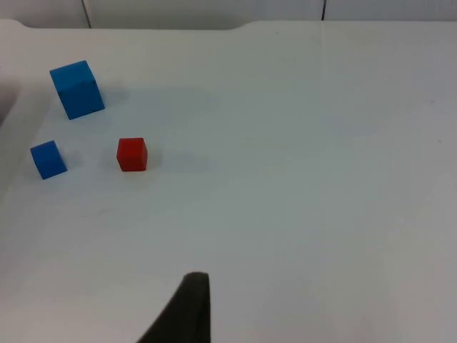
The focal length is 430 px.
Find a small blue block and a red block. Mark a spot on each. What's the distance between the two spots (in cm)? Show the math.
Small blue block: at (48, 158), depth ≈ 50.6 cm
Red block: at (131, 154), depth ≈ 50.7 cm
Difference across the image ≈ 9.6 cm
Depth difference = 50.7 − 50.6 = 0.1 cm
Straight-line distance = √(difference across the image² + depth difference²) = √(9.6² + 0.1²) = 9.6 cm
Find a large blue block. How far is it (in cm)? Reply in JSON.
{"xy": [76, 88], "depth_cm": 56.1}
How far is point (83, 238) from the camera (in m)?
0.46
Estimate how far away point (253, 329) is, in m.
0.39
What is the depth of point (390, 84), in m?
0.61
